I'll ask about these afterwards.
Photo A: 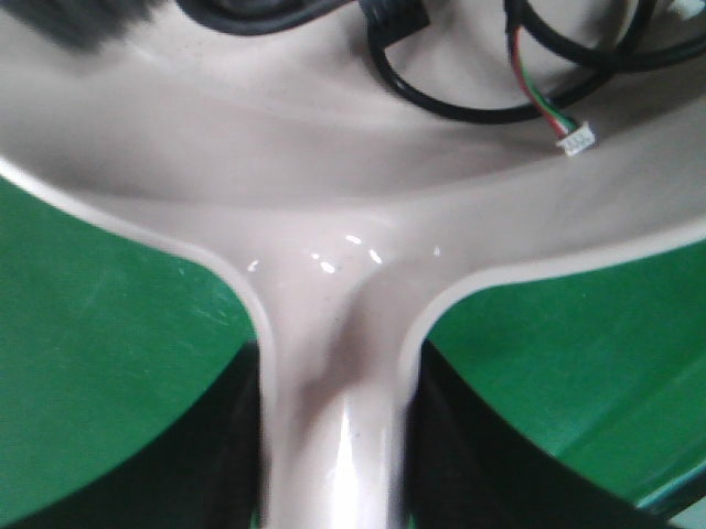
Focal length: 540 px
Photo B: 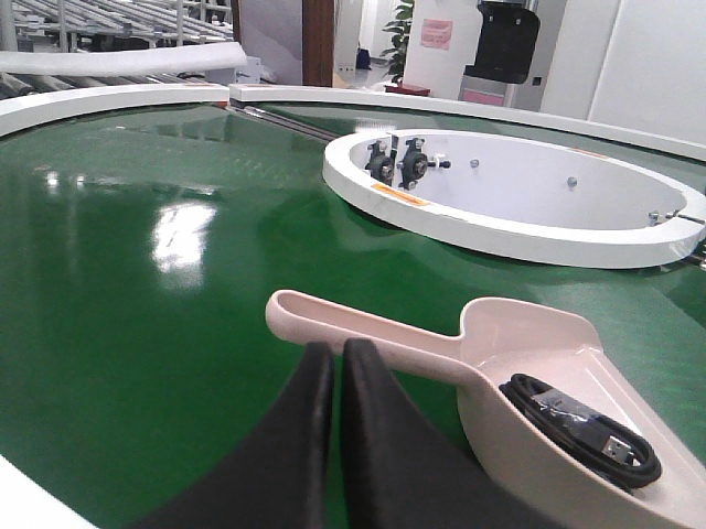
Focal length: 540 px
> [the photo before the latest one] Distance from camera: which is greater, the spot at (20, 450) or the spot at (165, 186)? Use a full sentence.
For the spot at (20, 450) versus the spot at (165, 186), the deeper object is the spot at (20, 450).
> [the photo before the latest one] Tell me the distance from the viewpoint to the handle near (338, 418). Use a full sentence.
Judging by eye, the handle near (338, 418) is 9.4 cm from the camera.
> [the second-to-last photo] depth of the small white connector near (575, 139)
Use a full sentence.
The small white connector near (575, 139) lies at roughly 11.7 cm from the camera.
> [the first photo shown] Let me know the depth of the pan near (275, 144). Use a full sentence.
The pan near (275, 144) has a depth from the camera of 14.0 cm.
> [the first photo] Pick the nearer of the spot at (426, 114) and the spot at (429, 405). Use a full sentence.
Looking at the spot at (426, 114) and the spot at (429, 405), the camera sits closer to the spot at (429, 405).
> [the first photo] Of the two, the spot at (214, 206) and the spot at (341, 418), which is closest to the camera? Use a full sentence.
Measured from the camera, the closer of the spot at (214, 206) and the spot at (341, 418) is the spot at (341, 418).
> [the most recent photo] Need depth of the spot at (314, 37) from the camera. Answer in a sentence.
The camera's distance to the spot at (314, 37) comes out to 190.5 cm.
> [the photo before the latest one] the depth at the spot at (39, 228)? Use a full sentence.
Relative to the camera, the spot at (39, 228) sits at a depth of 20.0 cm.
